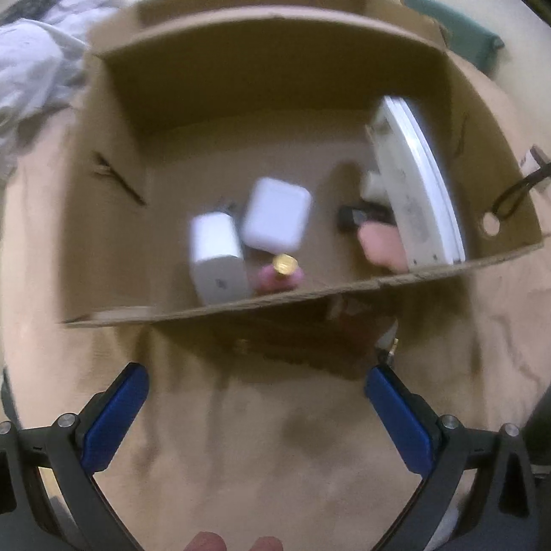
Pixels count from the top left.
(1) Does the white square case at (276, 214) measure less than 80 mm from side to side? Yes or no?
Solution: yes
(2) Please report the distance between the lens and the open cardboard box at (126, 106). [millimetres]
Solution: 149 mm
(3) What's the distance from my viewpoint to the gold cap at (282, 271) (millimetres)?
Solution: 125 mm
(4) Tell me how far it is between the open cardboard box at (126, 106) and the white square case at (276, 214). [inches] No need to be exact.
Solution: 6 in
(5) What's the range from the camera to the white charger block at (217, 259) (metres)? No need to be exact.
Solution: 0.13 m
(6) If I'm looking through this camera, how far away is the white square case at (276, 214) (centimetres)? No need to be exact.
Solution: 17 cm
